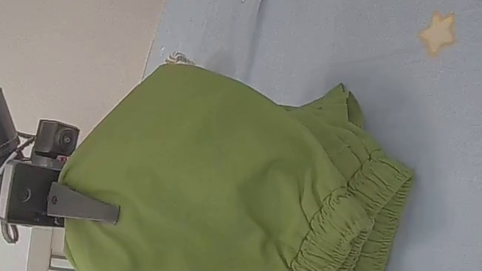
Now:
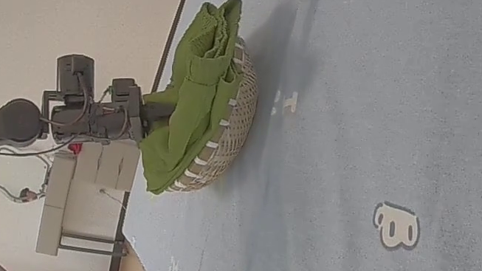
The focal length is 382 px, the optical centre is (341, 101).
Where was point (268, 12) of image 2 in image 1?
[223, 36]
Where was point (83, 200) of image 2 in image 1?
hidden
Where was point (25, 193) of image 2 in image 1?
hidden
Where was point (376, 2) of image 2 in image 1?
[303, 27]
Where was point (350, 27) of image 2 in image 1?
[283, 50]
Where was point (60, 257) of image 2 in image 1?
out of view
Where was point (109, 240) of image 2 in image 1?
hidden
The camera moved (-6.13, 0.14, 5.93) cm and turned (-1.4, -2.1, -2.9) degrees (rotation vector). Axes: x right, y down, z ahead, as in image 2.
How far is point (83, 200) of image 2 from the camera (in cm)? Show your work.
Same point in image 1: hidden, so can't triangulate
Estimated depth ≈ 287.3 cm
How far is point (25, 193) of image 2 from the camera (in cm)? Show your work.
Same point in image 1: hidden, so can't triangulate
Estimated depth ≈ 257.1 cm
